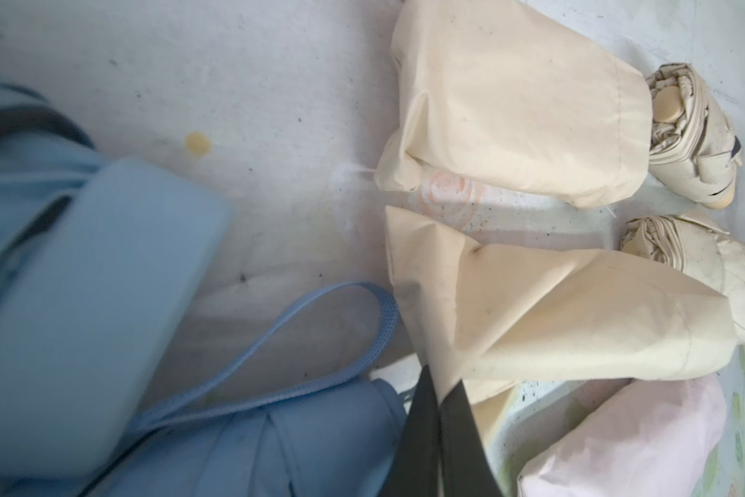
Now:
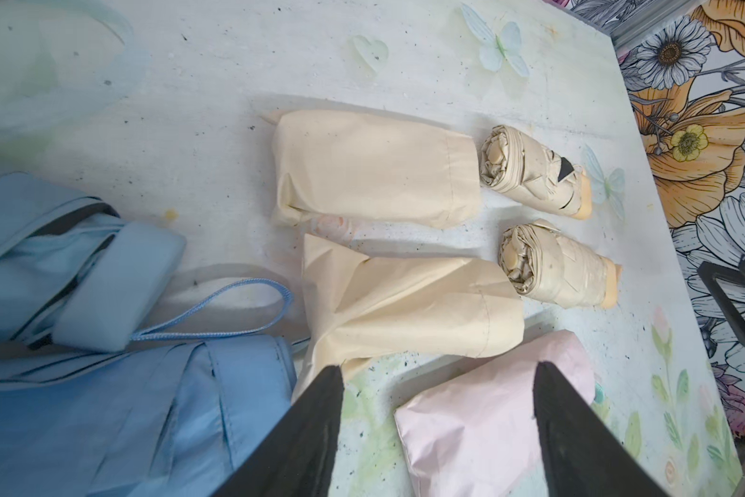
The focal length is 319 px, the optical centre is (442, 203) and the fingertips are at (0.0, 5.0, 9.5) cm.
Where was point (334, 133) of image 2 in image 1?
[488, 28]
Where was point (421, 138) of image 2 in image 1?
[588, 65]
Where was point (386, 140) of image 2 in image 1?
[549, 58]
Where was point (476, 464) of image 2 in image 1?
out of view
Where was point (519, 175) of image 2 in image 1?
[695, 144]
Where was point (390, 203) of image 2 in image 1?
[546, 167]
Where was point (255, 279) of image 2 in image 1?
[346, 282]
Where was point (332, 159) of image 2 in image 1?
[480, 76]
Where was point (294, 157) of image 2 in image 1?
[432, 61]
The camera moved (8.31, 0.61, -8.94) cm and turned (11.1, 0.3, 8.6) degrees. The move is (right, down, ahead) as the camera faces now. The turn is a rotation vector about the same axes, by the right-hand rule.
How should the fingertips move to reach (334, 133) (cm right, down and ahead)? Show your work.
Same point in image 1: (488, 28)
Lens distortion: small
Without the rotation = (488, 28) rotated by (-11.1, -0.3, -8.6) degrees = (463, 97)
Disparity in x = 463 − 334 = 129 px
Pixels from centre = 463 − 442 = 21 px
Depth = (focal length × move right − pixels from centre × move ahead) / disparity = (319 × 8.31 − 21 × (-8.94)) / 129 = (2650.89 − (-187.74)) / 129 = 2838.63 / 129 = 22.0 cm
Right of the camera ≈ -7.5 cm
Down from the camera ≈ -4.5 cm
From the fingertips = (right, down, depth) − fingertips = (-7.5, -4.5, 22.0) − (0.0, 5.0, 9.5) = (-7.5, -9.5, 12.5) cm
Would closing now pinch that exact spot? no
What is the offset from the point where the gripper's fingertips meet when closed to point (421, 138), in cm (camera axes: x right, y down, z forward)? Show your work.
Same point in image 1: (588, 65)
Lens distortion: small
Without the rotation = (588, 65) rotated by (-11.1, -0.3, -8.6) degrees = (560, 115)
Disparity in x = 560 − 421 = 139 px
Pixels from centre = 560 − 442 = 118 px
Depth = (focal length × move right − pixels from centre × move ahead) / disparity = (319 × 8.31 − 118 × (-8.94)) / 139 = (2650.89 − (-1054.92)) / 139 = 3705.81 / 139 = 26.7 cm
Right of the camera ≈ -1.8 cm
Down from the camera ≈ -5.0 cm
From the fingertips = (right, down, depth) − fingertips = (-1.8, -5.0, 26.7) − (0.0, 5.0, 9.5) = (-1.8, -10.0, 17.2) cm
Would closing now pinch that exact spot? no
